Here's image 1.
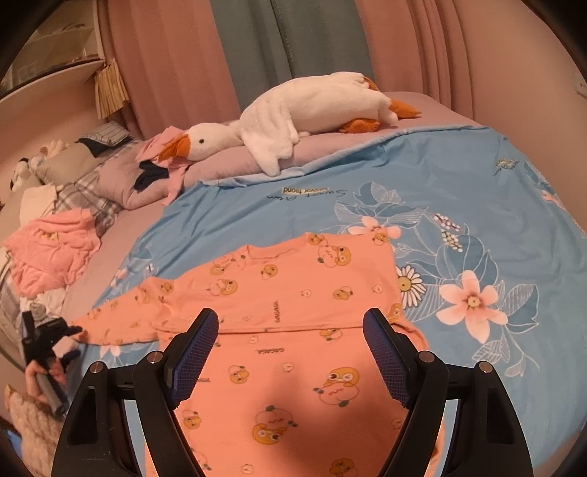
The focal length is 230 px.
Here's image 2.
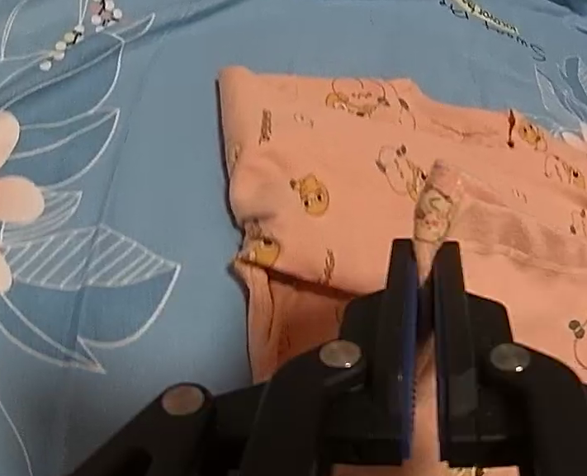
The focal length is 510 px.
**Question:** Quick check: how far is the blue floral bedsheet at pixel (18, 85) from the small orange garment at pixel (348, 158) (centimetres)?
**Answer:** 21.2

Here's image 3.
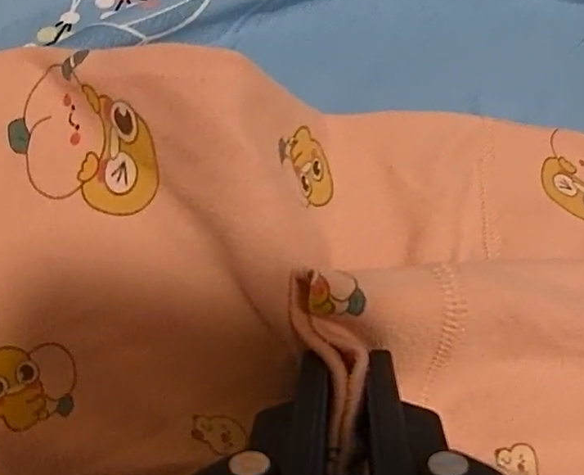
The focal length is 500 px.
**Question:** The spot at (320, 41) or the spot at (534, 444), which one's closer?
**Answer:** spot at (534, 444)

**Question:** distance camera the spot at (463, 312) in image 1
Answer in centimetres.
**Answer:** 22.0

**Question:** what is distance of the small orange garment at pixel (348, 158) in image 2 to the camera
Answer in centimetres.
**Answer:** 30.5

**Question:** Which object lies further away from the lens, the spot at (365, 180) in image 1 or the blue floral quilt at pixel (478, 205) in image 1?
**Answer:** spot at (365, 180) in image 1

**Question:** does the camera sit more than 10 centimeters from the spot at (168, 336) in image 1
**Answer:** yes

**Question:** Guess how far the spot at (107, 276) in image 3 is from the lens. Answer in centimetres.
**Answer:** 11.6

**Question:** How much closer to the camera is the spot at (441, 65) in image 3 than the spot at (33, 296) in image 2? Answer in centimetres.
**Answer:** 4.2

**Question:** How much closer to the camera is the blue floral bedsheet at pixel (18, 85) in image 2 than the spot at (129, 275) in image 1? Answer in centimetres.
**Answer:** 16.6

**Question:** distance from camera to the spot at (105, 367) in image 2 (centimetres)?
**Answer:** 21.9

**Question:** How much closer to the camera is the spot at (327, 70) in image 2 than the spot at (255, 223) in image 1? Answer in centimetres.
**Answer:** 9.6

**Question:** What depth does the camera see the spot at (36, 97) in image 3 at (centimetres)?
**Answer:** 12.8

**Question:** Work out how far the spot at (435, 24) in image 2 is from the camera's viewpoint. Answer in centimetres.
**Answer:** 44.2

